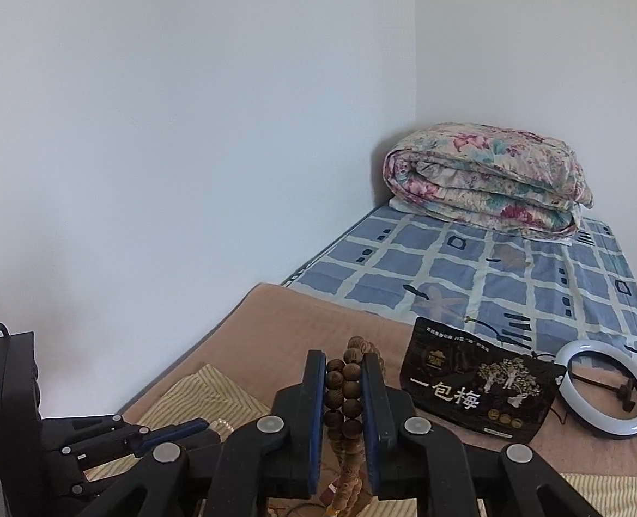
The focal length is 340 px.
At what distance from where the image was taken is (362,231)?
109.2 centimetres

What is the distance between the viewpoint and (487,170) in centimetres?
97.3

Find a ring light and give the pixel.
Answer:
(606,395)

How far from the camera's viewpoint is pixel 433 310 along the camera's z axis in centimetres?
69.8

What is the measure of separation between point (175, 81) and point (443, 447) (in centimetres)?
57.9

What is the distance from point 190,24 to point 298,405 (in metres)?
0.598

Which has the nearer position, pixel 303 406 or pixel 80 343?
pixel 303 406

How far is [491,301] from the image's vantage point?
0.720 metres

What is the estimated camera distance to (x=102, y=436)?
168 mm

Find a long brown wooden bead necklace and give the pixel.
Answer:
(341, 395)

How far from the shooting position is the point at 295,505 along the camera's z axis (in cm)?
34.3

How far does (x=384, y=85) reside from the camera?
1104 mm

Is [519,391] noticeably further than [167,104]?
No

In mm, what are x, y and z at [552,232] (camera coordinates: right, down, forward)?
(795, -98, 943)

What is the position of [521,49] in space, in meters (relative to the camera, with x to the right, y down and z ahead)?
(0.865, -0.931, 1.052)

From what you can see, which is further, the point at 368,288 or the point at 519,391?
the point at 368,288

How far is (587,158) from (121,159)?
1667 mm

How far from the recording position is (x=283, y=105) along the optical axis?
27.52 inches

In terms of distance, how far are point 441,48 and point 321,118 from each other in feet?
2.954
